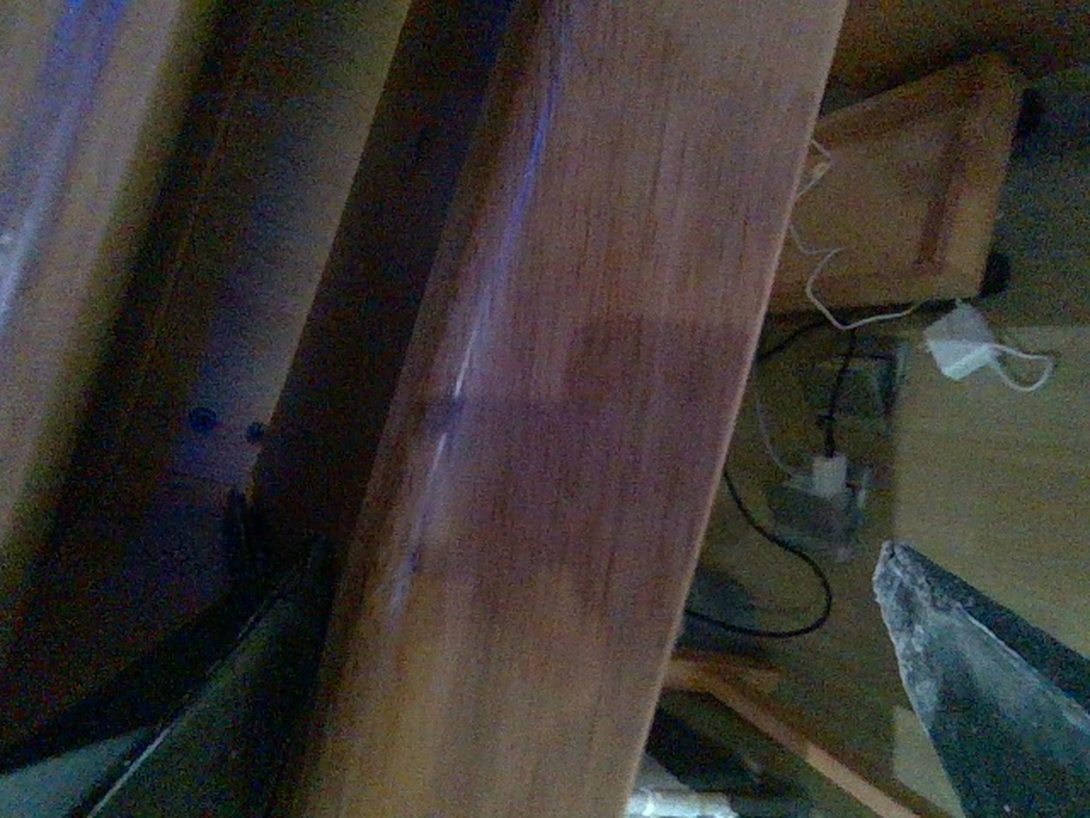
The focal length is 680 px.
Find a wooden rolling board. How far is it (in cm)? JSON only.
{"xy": [554, 447], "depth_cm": 8.6}
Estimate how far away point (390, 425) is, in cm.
8.4
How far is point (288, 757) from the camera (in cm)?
8.5
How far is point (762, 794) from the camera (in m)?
0.73
